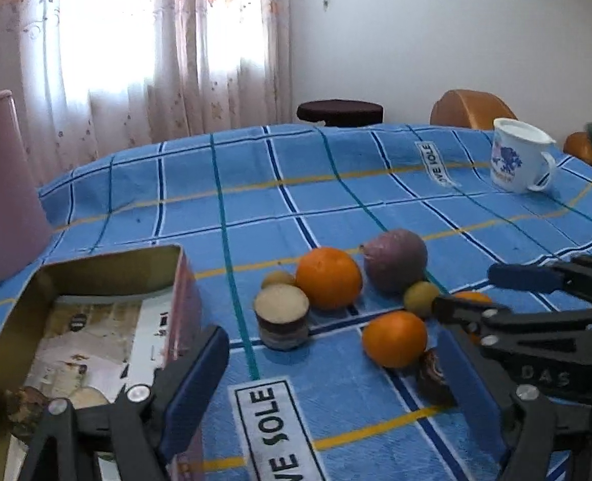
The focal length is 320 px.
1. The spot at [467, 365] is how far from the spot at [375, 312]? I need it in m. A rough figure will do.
The distance is about 0.14 m.
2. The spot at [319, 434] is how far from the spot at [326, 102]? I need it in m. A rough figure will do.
The distance is about 2.35 m.
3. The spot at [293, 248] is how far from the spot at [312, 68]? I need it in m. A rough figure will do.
The distance is about 2.47 m.
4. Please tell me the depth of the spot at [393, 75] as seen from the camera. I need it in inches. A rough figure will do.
Its depth is about 85 in.
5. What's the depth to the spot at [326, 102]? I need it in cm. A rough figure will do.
About 219 cm.
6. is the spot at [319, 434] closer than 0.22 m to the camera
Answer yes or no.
Yes
